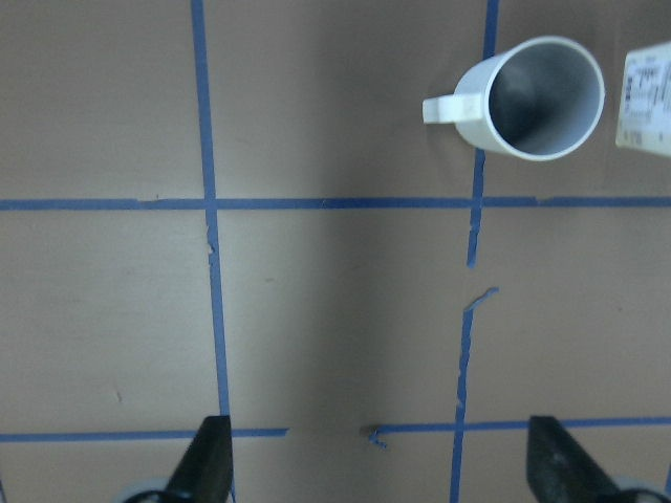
In this image, the cup @ (527,104) sits on the gripper's right.
The image puts the cup @ (527,104) at a depth of 42 centimetres.
